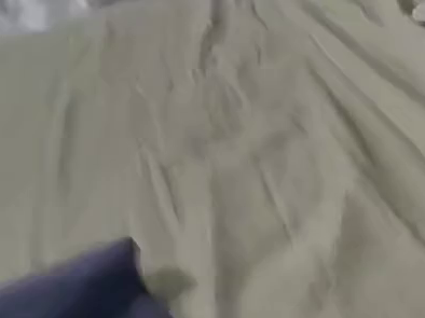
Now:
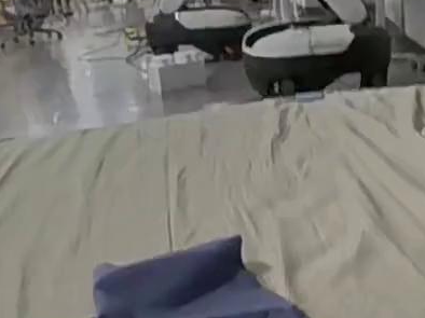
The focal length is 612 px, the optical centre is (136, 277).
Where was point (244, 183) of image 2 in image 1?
[159, 115]
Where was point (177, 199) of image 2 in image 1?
[59, 154]
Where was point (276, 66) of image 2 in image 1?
out of view
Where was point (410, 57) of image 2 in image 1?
out of view
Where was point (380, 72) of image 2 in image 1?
out of view
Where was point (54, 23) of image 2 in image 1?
out of view
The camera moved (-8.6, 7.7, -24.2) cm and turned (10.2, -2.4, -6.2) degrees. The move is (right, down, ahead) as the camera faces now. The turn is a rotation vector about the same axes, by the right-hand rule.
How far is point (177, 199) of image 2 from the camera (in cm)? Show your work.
In image 1: (59, 154)
Lens distortion: small
Corrected for the turn = (59, 154) rotated by (-10.2, 2.4, 6.2) degrees = (94, 259)
Parallax in x = 94 - 177 = -83 px
Pixels from centre = 94 - 136 = -42 px
Depth = (focal length * move right - pixels from centre * move ahead) / parallax = (612 * (-8.6) - (-42) * (-24.2)) / (-83) = (-5263.2 - 1016.4) / (-83) = -6279.6 / (-83) = 75.7 cm
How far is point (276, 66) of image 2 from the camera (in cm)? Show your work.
In image 1: out of view, so can't triangulate
Depth: about 281.6 cm
